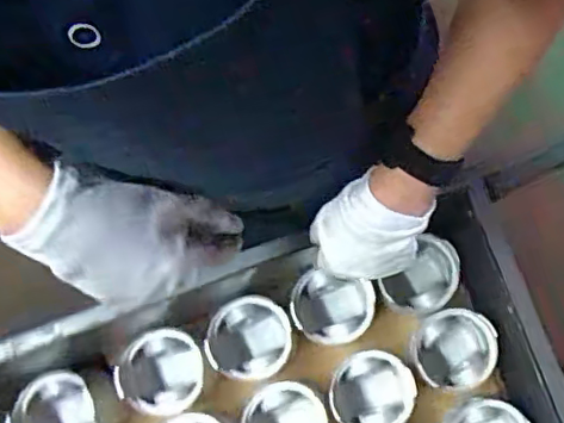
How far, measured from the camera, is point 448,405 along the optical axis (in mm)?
918

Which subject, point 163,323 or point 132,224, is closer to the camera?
point 132,224

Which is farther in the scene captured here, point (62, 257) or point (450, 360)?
point (450, 360)

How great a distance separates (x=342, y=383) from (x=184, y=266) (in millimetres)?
473

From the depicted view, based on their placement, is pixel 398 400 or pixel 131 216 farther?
pixel 398 400

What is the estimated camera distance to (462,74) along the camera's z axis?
0.493 metres

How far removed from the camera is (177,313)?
35.99 inches

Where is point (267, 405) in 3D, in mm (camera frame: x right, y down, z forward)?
(-17, 252, 901)

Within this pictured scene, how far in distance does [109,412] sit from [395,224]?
0.629 meters

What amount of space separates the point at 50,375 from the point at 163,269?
52.7cm

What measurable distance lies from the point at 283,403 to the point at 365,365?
11.8 cm

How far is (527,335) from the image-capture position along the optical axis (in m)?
0.739

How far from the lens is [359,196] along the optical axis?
55.9 centimetres

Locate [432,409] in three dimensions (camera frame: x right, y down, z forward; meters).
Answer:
(0.204, 0.269, 0.916)

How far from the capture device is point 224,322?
0.940 meters

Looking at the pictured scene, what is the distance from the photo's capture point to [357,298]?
3.070ft

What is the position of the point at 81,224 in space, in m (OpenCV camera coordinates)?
(-0.118, 0.008, 0.436)

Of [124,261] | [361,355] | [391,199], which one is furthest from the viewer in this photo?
[361,355]

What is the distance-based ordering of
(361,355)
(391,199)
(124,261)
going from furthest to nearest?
(361,355) > (391,199) > (124,261)

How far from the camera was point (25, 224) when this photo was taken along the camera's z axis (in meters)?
0.445

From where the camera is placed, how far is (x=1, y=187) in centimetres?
44.5

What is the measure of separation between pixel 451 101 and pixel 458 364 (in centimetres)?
51.2

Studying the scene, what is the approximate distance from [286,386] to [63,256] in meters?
0.512
